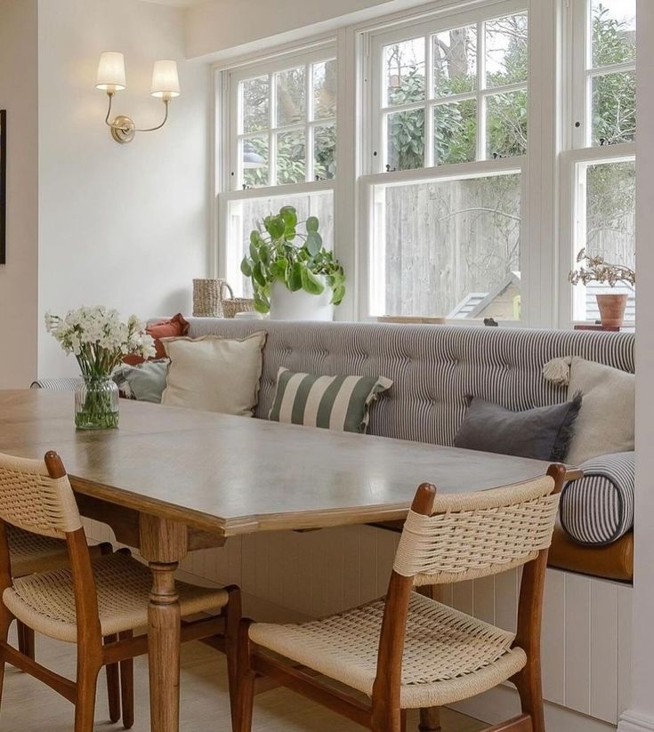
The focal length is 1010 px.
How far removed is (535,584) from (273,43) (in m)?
3.87

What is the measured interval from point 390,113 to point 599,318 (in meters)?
1.45

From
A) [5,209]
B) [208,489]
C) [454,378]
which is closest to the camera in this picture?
[208,489]

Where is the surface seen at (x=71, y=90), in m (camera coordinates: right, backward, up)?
(-1.29, -5.07, 1.39)

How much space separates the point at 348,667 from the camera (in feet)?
5.72

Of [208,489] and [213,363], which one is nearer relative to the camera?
[208,489]

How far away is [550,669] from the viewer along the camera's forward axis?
2.40m

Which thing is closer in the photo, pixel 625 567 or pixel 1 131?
pixel 625 567

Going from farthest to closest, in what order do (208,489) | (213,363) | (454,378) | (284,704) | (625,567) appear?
(213,363), (454,378), (284,704), (625,567), (208,489)

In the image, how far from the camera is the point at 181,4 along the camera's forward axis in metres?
5.38

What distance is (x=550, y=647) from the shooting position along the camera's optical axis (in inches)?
94.7

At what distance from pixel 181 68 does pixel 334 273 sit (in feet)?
5.28

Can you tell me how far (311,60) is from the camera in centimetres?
497

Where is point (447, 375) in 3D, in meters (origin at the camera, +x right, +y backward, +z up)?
(0.43, -3.57, -0.03)

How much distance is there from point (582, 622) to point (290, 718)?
2.61 ft

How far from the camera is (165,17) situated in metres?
5.38

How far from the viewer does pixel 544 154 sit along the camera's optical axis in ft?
12.7

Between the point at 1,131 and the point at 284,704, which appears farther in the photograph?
the point at 1,131

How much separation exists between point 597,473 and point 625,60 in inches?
76.6

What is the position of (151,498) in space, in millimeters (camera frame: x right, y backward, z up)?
(-314, -1800, -237)

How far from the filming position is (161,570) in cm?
188

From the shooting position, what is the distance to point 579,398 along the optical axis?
9.57ft

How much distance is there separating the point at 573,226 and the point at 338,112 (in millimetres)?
1446
